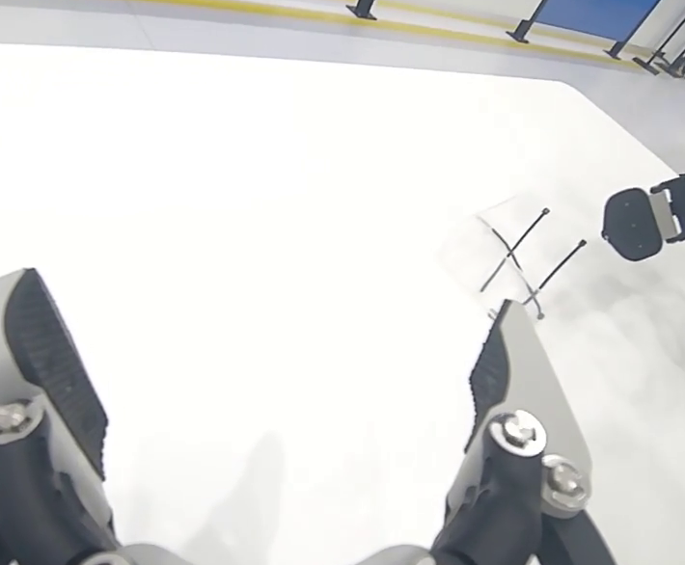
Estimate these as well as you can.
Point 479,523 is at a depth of seven centimetres.
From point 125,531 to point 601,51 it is four hundred fifty centimetres.
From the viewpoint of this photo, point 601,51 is three hundred seventy-two centimetres away.
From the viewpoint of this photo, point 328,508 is twenty-two centimetres away.
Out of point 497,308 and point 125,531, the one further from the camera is point 497,308.
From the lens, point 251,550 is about twenty centimetres away.
